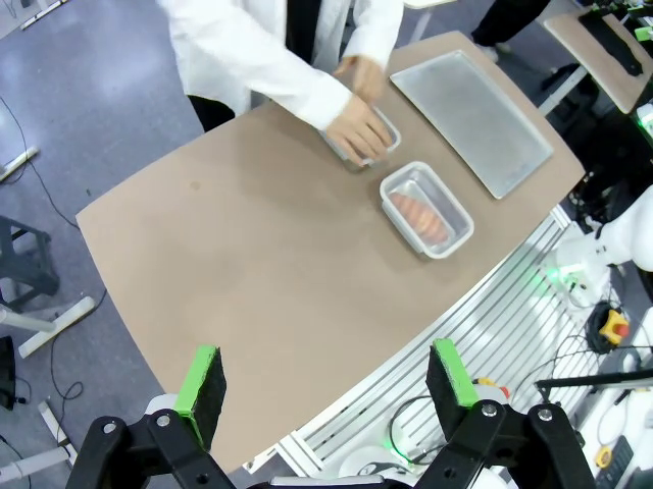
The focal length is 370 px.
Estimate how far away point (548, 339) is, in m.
0.877
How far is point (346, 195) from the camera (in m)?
0.750
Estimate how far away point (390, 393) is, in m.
0.776
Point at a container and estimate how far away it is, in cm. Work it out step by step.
Pixel: (420, 206)
Opposite edges: (393, 172), (455, 250)
Apparent size = √((455 − 393)² + (250 − 172)²) = 100 px
Actual size ≈ 19.5 cm
Depth = focal length × actual size ÷ apparent size = 370 × 19.5 ÷ 100 = 72.2 cm
